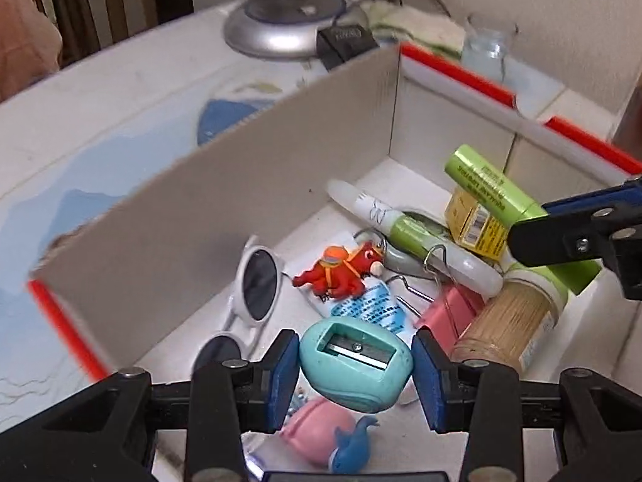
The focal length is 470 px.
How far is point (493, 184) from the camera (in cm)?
18.4
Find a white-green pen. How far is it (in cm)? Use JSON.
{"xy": [404, 228], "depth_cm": 29.5}
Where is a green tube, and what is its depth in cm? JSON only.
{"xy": [499, 193], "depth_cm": 18.3}
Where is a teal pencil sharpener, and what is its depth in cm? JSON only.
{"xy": [357, 365], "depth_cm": 13.1}
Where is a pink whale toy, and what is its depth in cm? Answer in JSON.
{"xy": [322, 428], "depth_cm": 21.6}
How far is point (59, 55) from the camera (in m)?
0.90
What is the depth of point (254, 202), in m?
0.28
